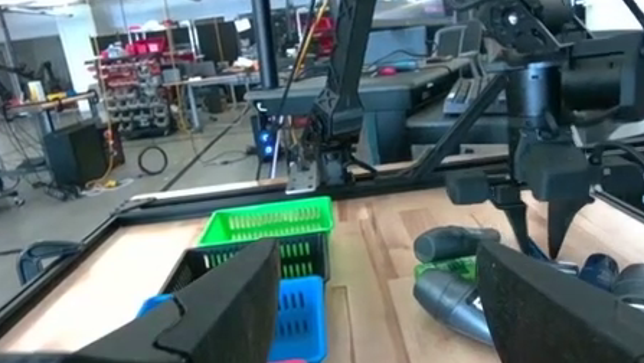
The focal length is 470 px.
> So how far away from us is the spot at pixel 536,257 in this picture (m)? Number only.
0.453
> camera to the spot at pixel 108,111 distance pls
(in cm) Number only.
414.8
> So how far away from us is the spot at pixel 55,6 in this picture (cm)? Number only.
419.6
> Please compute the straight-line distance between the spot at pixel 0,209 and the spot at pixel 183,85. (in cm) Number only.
170.3
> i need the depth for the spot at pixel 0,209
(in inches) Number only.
134.4
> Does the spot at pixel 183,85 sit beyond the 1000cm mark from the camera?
no
